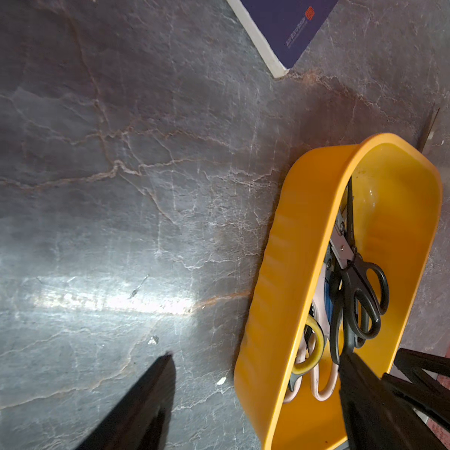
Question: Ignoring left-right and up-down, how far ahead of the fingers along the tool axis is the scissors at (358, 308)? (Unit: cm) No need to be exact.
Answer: ~12 centimetres

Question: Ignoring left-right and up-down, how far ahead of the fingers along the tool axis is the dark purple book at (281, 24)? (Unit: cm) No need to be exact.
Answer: ~13 centimetres

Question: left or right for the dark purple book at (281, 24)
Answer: right

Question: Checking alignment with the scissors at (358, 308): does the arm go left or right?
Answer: right

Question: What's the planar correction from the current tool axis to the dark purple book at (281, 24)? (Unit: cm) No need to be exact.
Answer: 1 centimetre right, 12 centimetres up

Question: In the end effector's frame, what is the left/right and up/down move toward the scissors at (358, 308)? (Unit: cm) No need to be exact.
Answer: 10 centimetres right, 9 centimetres down

